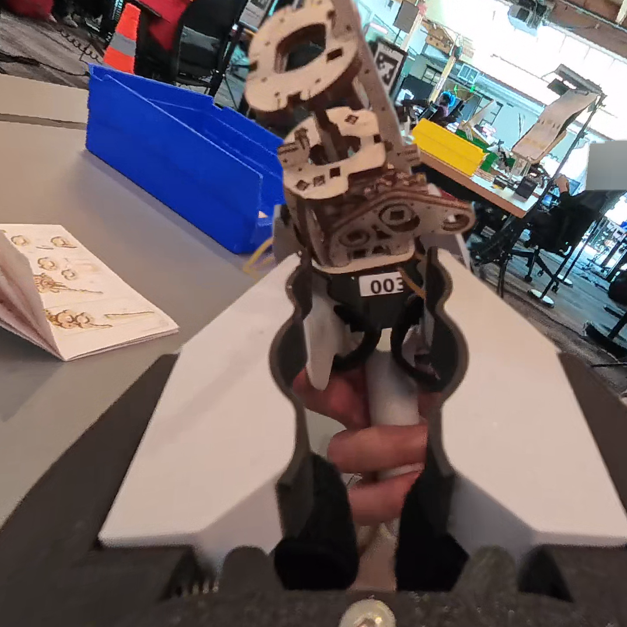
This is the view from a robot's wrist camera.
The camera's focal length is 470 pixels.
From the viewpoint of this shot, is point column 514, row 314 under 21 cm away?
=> yes
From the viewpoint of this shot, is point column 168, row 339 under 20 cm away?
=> no
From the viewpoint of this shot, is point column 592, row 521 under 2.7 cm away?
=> no
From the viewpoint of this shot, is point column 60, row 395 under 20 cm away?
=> no
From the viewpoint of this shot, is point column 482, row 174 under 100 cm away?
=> no
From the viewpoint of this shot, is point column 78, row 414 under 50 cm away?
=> yes
